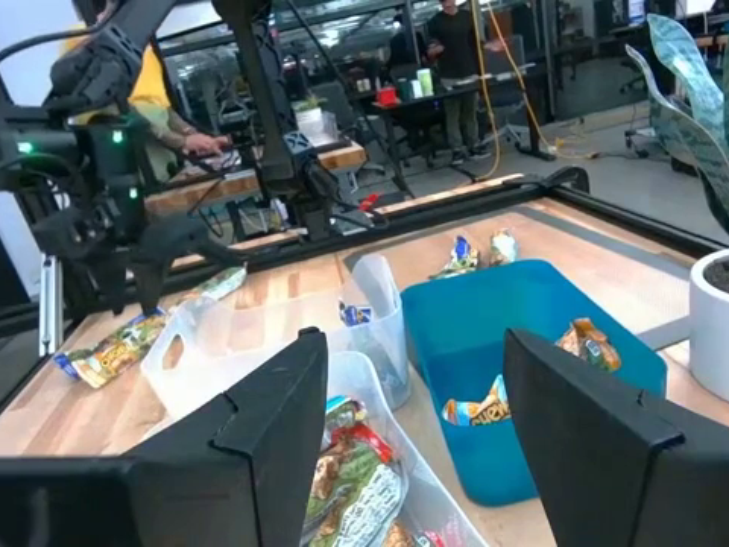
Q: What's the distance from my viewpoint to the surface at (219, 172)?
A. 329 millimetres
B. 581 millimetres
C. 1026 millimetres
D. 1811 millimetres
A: D
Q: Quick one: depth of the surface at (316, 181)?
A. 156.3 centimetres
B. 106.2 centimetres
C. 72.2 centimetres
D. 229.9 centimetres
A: C
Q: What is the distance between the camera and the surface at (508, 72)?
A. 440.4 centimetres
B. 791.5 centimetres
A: A
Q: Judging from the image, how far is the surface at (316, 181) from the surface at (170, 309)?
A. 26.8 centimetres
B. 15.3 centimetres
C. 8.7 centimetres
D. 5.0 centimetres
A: A
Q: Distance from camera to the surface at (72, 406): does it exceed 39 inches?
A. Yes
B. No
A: B
